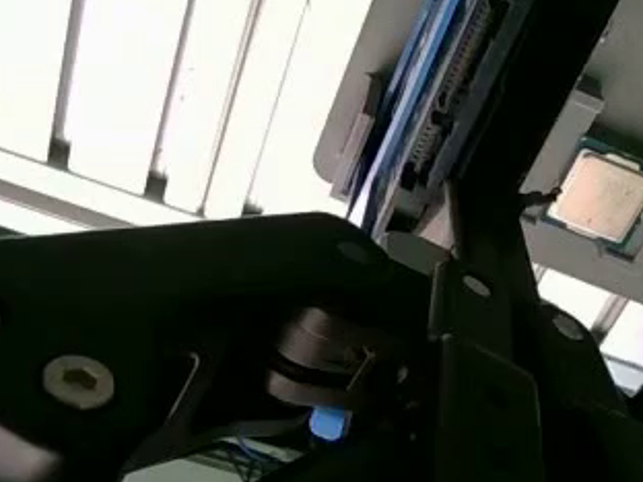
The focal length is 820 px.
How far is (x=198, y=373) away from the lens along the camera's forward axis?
0.318ft

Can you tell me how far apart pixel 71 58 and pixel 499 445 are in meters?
0.28

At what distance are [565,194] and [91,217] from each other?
20.1cm

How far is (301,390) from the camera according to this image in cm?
11.0

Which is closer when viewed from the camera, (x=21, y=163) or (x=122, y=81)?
(x=122, y=81)

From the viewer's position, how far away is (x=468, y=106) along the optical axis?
5.83 inches

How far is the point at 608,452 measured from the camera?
0.290 ft

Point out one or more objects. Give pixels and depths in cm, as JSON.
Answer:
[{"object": "disk", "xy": [472, 29], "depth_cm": 14.3}]

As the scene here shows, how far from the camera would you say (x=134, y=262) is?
0.10 metres

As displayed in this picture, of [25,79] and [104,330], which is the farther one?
[25,79]

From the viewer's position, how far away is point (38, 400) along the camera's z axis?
7.5 centimetres

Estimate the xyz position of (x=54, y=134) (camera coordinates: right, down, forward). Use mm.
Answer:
(-105, -42, 338)

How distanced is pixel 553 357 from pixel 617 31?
0.661ft

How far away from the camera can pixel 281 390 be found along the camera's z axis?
4.31 inches

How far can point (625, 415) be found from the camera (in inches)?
4.19

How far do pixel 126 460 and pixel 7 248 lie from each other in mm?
29

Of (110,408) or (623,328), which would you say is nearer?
(110,408)

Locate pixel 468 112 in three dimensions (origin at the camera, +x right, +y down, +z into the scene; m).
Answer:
(0.027, -0.023, 0.148)
